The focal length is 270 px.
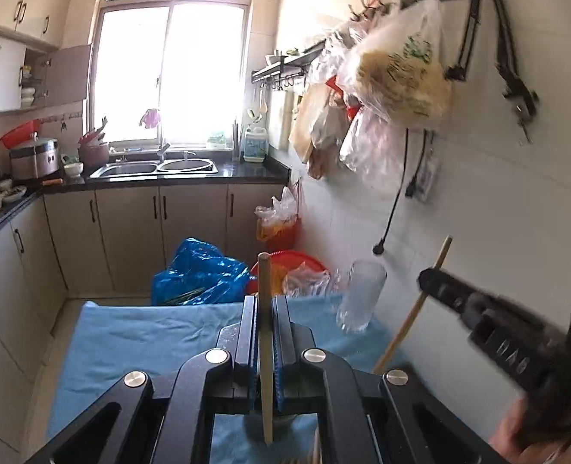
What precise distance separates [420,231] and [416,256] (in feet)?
0.219

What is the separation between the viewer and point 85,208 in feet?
3.707

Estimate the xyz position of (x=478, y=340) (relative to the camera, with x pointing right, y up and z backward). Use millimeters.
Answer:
(93, -50, -93)

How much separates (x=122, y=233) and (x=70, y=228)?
0.334 m

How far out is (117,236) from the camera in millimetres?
1264

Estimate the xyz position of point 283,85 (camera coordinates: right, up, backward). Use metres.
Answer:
(0.001, 0.890, -1.440)

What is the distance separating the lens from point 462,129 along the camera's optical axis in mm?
476

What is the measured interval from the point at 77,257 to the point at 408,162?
1.701 metres

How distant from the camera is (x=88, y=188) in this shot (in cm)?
110.0

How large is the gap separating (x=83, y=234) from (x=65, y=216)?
153mm

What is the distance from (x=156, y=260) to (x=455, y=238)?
4.757 ft

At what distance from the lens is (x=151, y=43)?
1.359 metres

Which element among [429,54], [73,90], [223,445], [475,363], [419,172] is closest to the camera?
[223,445]

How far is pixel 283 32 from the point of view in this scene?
140.0cm

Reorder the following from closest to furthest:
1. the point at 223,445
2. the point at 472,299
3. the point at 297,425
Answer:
the point at 472,299, the point at 223,445, the point at 297,425

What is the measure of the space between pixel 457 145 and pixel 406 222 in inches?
10.43

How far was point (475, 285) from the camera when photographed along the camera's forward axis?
0.474 metres

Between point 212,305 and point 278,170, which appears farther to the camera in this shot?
point 278,170

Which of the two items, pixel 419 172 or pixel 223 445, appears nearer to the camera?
pixel 223 445

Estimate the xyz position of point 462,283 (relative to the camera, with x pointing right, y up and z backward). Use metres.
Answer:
(0.117, -0.033, -0.145)

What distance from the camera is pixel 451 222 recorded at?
0.543 meters

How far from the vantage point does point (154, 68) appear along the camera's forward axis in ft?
4.769

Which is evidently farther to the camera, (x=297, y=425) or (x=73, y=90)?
(x=73, y=90)
